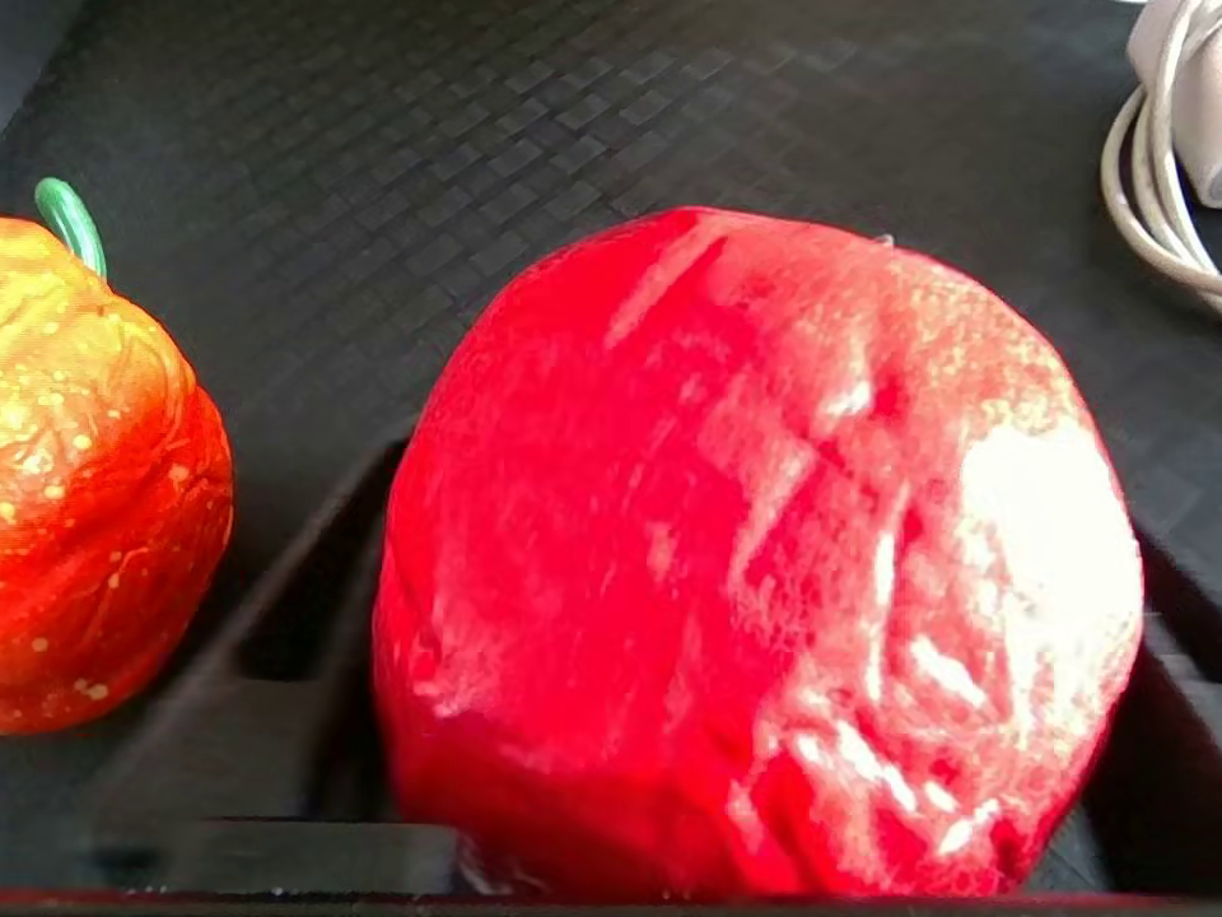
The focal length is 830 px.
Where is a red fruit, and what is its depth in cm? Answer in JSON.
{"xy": [32, 473], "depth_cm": 10.2}
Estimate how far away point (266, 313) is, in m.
0.183
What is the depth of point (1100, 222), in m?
0.157
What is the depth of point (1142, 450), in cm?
13.5
